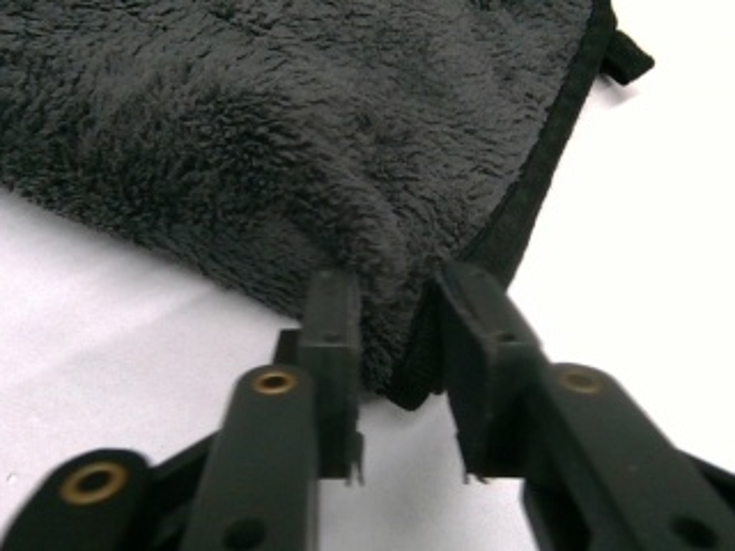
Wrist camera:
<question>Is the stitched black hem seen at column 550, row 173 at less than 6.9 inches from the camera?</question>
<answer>yes</answer>
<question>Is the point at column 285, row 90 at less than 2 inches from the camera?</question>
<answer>no</answer>
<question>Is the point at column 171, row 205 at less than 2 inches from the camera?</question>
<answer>no</answer>
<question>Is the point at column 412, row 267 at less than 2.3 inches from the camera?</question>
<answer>no</answer>
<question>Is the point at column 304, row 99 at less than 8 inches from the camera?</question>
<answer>yes</answer>
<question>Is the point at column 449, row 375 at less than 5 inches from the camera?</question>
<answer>yes</answer>
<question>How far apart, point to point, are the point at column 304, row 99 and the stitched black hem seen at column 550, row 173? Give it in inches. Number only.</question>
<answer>2.2</answer>
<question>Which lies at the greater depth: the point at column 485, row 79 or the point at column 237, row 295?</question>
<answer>point at column 485, row 79</answer>
